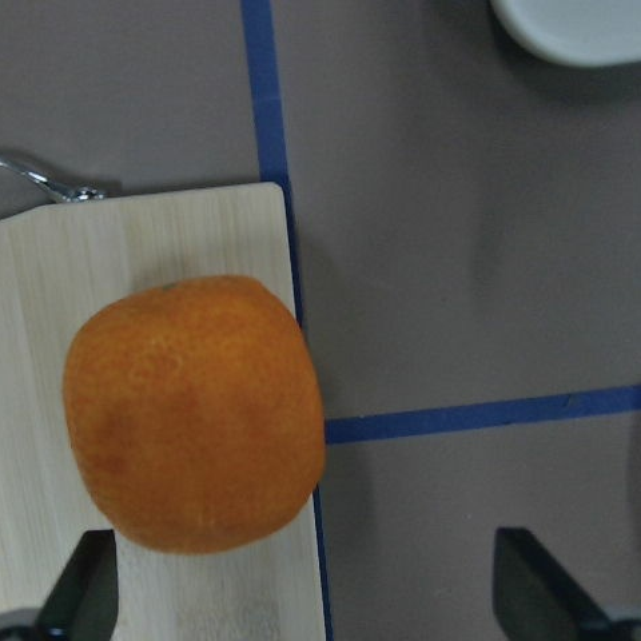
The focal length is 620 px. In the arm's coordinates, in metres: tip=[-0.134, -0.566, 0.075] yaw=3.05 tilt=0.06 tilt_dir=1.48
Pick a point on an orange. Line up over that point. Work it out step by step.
Orange: at (194, 413)
Spot straight below the gripper: (286, 442)
Offset right in the picture ≈ -0.025 m
Offset up in the picture ≈ 0.038 m
Picture right, in the arm's axes = (cos(yaw), sin(yaw)) = (cos(3.05), sin(3.05)) = (-0.996, 0.091)
Picture up, in the arm's axes = (-sin(yaw), cos(yaw)) = (-0.091, -0.996)
Move = offset right · picture right + offset up · picture up = -0.025 · (-0.996, 0.091) + 0.038 · (-0.091, -0.996) = (0.021, -0.040) m
New position = tip + move = (-0.134, -0.566) + (0.021, -0.040) = (-0.113, -0.606) m
Distance to move = √(0.021² + (-0.040)²) = 0.045 m
Lined up before moving (within 0.02 m)? 0.045 ≥ 0.02, so no
